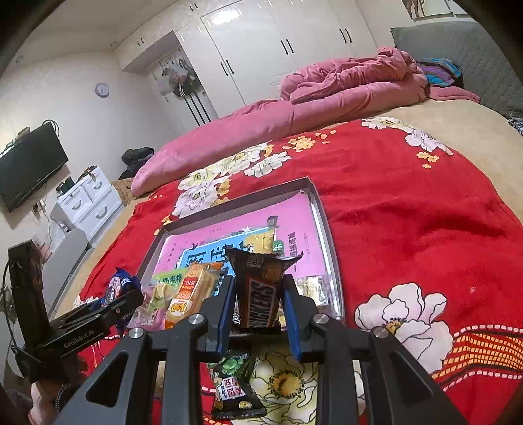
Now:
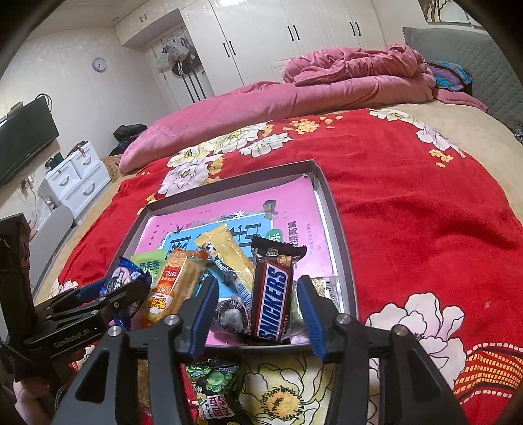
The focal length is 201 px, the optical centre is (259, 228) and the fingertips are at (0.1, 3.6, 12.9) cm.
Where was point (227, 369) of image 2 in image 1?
[240, 356]
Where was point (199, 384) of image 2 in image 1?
[216, 370]
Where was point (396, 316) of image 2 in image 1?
[381, 305]
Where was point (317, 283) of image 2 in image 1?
[309, 281]
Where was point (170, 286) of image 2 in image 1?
[189, 293]
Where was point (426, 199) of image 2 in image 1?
[410, 201]
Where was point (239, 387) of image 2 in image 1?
[250, 373]
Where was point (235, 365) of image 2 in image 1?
[246, 352]
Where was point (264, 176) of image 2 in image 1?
[266, 195]
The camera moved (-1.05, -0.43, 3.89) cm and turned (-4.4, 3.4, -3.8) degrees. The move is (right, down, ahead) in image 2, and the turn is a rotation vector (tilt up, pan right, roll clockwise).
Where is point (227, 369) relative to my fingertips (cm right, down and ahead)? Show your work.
Same point in image 1: (240, 356)
Lens distortion: too large to triangulate
Depth ≈ 12.4 cm
Right of the camera ≈ -2.4 cm
Down from the camera ≈ 10.7 cm
Offset = (right, down, depth) - fingertips = (-2.4, 10.7, 12.4) - (0.1, 3.6, 12.9) = (-2.5, 7.1, -0.5) cm
Between the fingers? no
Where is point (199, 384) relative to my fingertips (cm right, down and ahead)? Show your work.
Same point in image 1: (216, 370)
Lens distortion: too large to triangulate
Depth ≈ 11.4 cm
Right of the camera ≈ -4.5 cm
Down from the camera ≈ 11.8 cm
Offset = (right, down, depth) - fingertips = (-4.5, 11.8, 11.4) - (0.1, 3.6, 12.9) = (-4.6, 8.2, -1.5) cm
Between the fingers? no
